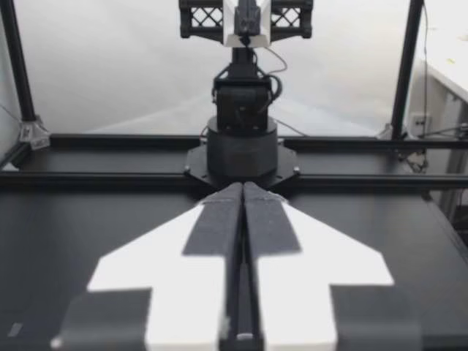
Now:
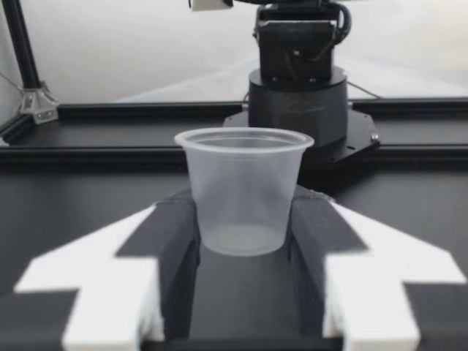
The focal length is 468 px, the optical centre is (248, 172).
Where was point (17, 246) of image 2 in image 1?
[47, 246]
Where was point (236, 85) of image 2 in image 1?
[193, 118]
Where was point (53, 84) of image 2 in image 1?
[41, 114]
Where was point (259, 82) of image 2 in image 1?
[216, 129]
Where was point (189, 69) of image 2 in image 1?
[156, 105]
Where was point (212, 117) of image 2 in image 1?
[176, 147]
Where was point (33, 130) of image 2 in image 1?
[30, 155]
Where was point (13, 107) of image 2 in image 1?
[14, 136]
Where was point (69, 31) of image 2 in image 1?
[58, 73]
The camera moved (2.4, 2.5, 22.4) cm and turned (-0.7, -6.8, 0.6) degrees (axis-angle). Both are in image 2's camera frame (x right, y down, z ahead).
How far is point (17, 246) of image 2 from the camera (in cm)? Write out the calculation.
Same point in image 1: (47, 246)
Lens distortion: small
With the camera's turn undone = (47, 246) rotated by (0.7, 6.8, -0.6) degrees = (111, 239)
Shift in x = 111 - 17 = 94 px
Pixels from centre = 111 - 248 = -137 px
Depth = (focal length · move right - pixels from centre · move ahead) / shift = (468 · 2.4 - (-137) · 22.4) / 94 = (1123.2 - (-3068.8)) / 94 = 4192 / 94 = 44.6 cm
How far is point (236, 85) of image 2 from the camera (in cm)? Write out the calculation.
Same point in image 1: (193, 118)
Lens distortion: small
With the camera's turn undone = (193, 118) rotated by (0.7, 6.8, -0.6) degrees = (248, 113)
Shift in y = 113 - 85 = 28 px
Pixels from centre = 113 - 172 = -59 px
Depth = (focal length · move down - pixels from centre · move ahead) / shift = (468 · 2.5 - (-59) · 22.4) / 28 = (1170 - (-1321.6)) / 28 = 2491.6 / 28 = 89.0 cm
